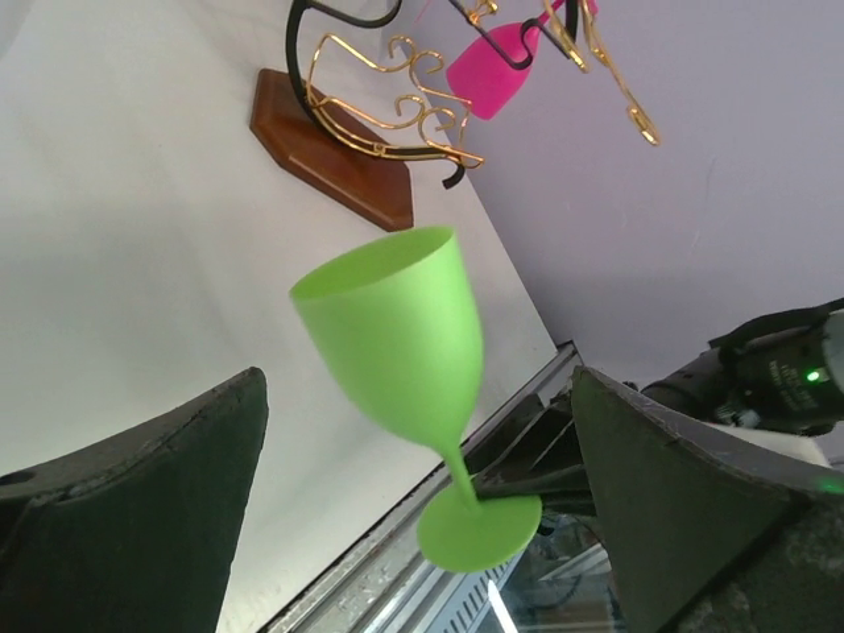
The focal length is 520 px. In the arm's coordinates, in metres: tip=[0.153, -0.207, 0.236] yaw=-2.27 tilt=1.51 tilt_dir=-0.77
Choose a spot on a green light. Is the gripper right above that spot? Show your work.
Green light: pixel (814, 376)
Going straight down, the gripper lands at: (113, 516)
Gap right in the image ≈ 0.233 m
Gap up in the image ≈ 0.060 m
Image right, in the arm's axes = (cos(yaw), sin(yaw)) = (cos(-2.27), sin(-2.27)) = (-0.644, -0.765)
Image up, in the arm's axes = (-sin(yaw), cos(yaw)) = (0.765, -0.644)
Move = gap right × image right + gap up × image up = 0.233 × (-0.644, -0.765) + 0.060 × (0.765, -0.644) = (-0.104, -0.217) m
New position = tip + move = (0.153, -0.207) + (-0.104, -0.217) = (0.049, -0.424) m
Length of the move = √((-0.104)² + (-0.217)²) = 0.241 m
Lined up (within 0.02 m)? 0.241 ≥ 0.02, so no
